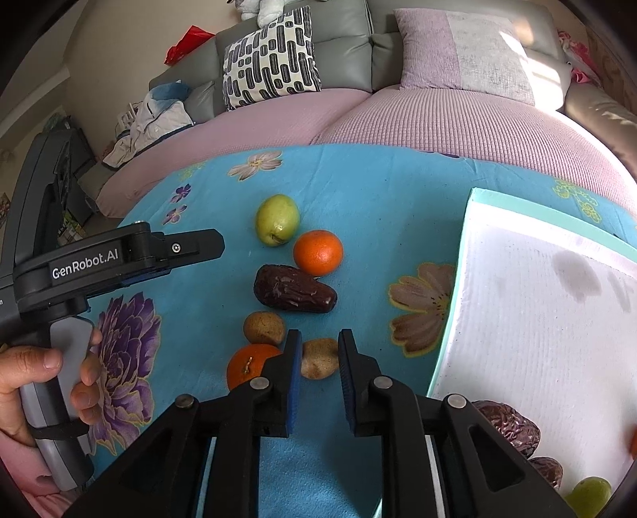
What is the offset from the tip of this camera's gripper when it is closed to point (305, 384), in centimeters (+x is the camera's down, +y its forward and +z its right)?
(2.8, 0.3, -0.8)

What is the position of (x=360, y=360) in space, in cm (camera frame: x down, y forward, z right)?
(3.5, 9.3, 1.8)

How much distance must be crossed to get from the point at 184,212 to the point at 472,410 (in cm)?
36.5

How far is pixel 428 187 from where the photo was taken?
209mm

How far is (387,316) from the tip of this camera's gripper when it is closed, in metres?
0.048

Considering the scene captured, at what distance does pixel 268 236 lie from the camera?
7.84 inches

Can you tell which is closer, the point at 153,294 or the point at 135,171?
the point at 153,294

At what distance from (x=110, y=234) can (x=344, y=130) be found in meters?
0.399

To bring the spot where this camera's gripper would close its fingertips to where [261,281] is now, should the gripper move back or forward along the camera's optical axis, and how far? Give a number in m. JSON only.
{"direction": "forward", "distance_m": 0.027}

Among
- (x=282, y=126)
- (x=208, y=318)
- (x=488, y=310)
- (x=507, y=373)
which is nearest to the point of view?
(x=507, y=373)

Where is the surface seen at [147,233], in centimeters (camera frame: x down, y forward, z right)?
(-1.7, 8.0, -6.9)

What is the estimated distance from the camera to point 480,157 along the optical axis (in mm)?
249

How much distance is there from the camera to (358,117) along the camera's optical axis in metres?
0.376

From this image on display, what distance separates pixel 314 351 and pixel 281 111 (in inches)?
24.23

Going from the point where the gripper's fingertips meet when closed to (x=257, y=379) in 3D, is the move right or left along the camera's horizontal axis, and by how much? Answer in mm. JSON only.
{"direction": "left", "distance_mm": 22}

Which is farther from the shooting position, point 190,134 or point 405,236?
point 190,134

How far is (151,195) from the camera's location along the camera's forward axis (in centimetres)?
39.1

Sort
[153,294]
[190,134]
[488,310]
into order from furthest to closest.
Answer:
[190,134] → [153,294] → [488,310]

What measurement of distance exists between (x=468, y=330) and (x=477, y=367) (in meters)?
0.023

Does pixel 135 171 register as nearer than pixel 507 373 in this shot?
No

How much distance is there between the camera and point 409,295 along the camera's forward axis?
0.152m

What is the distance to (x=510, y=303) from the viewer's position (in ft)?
0.399

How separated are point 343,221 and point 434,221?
0.079 metres

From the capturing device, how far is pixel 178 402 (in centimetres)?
6.3

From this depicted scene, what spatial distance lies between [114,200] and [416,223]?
126.3 cm

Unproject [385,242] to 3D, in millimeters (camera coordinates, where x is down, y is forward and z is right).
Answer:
(-25, 184, 53)

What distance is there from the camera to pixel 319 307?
0.502ft
